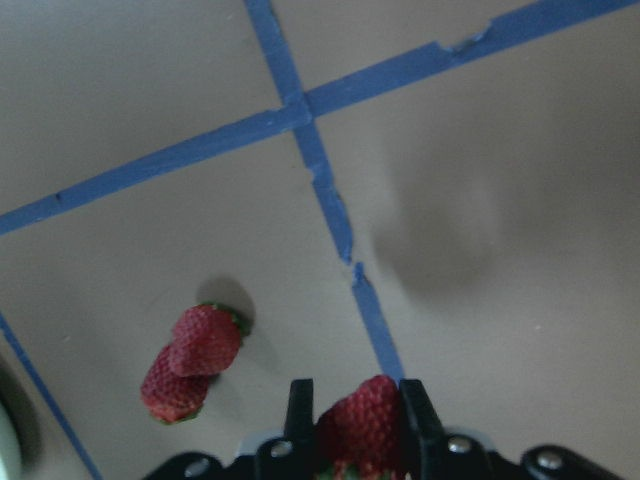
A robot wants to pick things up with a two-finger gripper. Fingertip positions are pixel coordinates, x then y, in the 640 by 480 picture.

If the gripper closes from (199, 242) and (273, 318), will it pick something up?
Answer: No

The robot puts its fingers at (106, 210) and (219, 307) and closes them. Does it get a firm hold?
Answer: No

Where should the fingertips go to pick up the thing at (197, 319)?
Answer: [[179, 296], [252, 361]]

